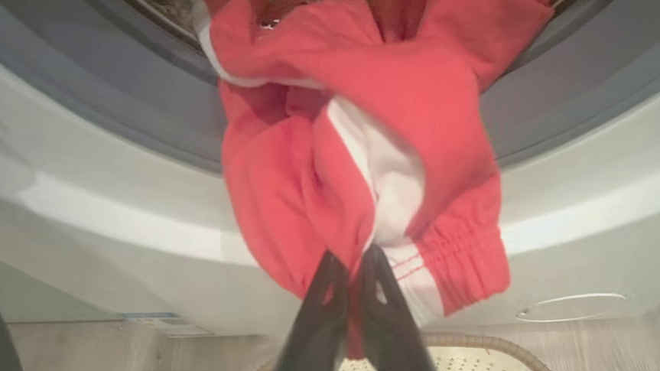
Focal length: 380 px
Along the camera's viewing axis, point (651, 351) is 0.414 meters out.
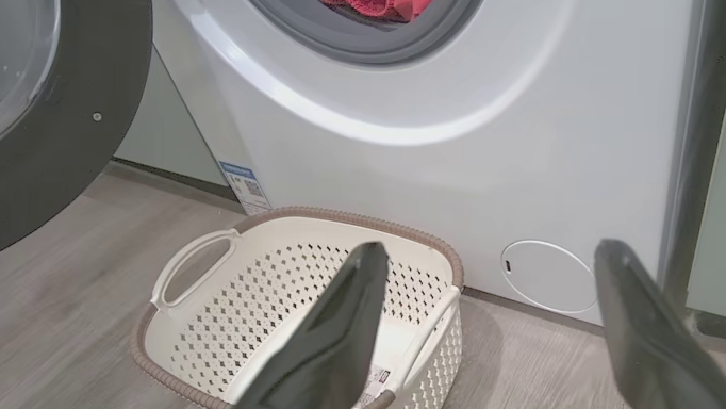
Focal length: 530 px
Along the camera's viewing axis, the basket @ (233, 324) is 0.692 meters out.
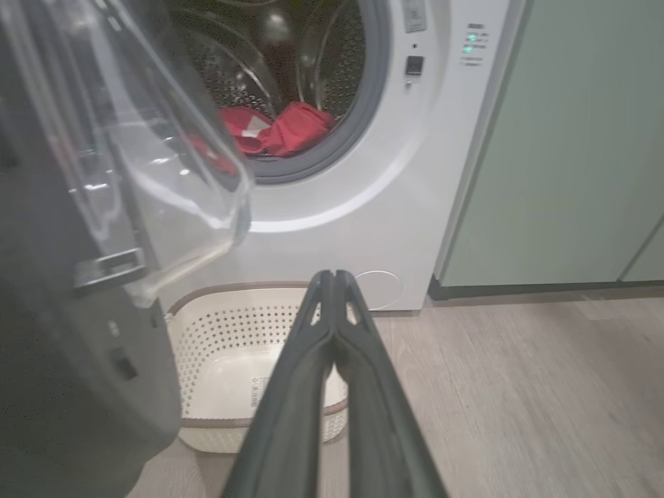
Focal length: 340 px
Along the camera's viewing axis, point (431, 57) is 0.449 meters out.
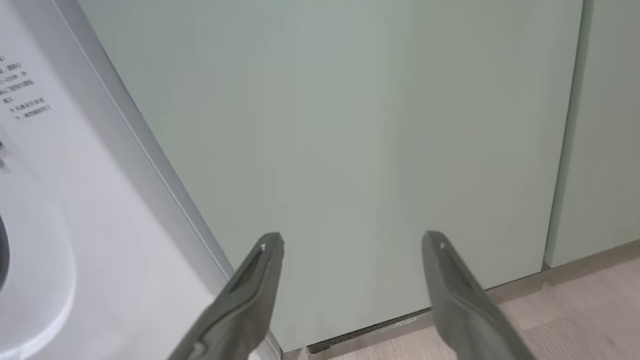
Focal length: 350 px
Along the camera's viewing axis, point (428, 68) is 0.340 meters out.
